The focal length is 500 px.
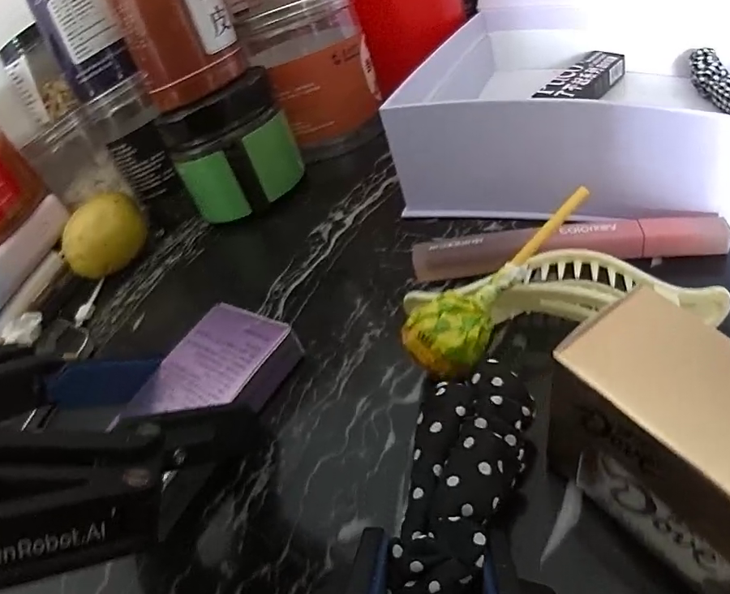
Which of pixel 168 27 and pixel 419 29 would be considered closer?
pixel 168 27

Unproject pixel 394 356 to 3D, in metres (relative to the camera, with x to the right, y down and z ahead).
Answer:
(0.010, 0.021, 0.175)

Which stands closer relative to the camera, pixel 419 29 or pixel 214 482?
pixel 214 482

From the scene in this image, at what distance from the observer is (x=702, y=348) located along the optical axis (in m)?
0.090

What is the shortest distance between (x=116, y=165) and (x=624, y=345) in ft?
1.061

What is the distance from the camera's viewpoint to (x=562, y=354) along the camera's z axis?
9.9 centimetres

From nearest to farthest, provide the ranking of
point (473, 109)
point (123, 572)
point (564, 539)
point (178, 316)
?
point (564, 539), point (123, 572), point (473, 109), point (178, 316)

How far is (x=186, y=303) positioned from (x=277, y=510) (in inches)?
5.42

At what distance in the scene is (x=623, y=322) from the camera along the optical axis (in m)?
0.101

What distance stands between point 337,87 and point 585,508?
270 millimetres

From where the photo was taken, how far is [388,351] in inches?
7.03

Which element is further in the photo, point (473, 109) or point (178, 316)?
point (178, 316)

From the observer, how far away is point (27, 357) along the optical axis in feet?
0.524

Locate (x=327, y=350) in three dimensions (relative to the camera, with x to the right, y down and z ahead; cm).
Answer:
(-1.4, 2.0, 18.8)

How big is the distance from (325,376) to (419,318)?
0.154 feet

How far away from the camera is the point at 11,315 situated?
27.6 centimetres

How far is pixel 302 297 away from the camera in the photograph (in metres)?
0.218

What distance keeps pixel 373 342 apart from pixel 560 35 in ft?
0.985

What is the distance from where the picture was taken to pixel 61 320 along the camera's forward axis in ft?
0.944

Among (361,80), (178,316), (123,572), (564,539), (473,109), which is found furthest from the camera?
(361,80)

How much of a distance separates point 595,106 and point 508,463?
13.6cm

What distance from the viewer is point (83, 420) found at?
0.196m

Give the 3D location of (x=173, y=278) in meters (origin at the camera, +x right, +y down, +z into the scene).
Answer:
(-0.109, -0.014, 0.273)
